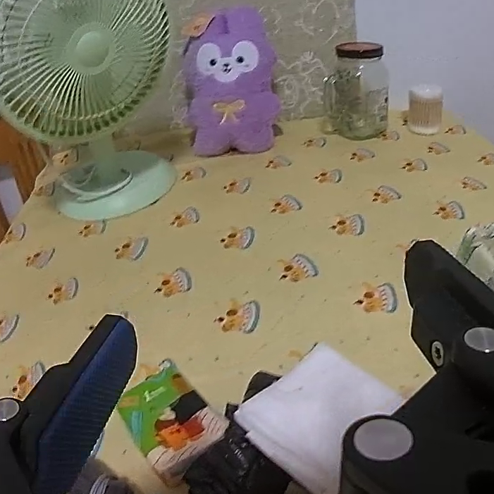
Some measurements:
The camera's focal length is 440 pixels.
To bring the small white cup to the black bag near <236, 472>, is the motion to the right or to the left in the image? Left.
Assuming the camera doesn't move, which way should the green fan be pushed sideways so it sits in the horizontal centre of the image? Right.
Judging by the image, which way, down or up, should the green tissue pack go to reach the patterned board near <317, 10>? Up.
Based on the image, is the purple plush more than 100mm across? Yes.
